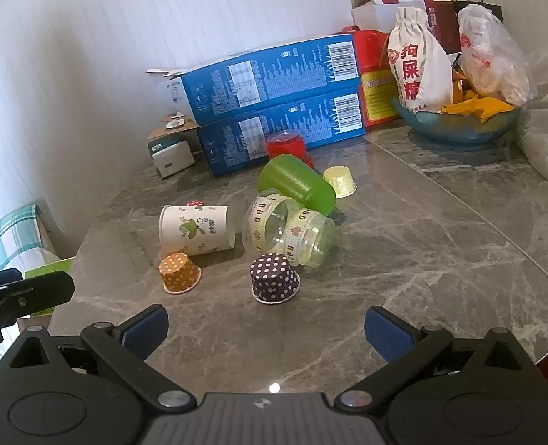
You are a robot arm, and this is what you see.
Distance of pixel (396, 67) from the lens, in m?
around 0.445 m
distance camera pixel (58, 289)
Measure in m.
around 0.137 m
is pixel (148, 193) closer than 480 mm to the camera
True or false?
false
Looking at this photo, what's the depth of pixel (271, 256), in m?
around 0.305 m
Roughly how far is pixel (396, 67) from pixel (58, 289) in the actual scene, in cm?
around 53.6 cm
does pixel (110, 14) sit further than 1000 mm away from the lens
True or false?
false
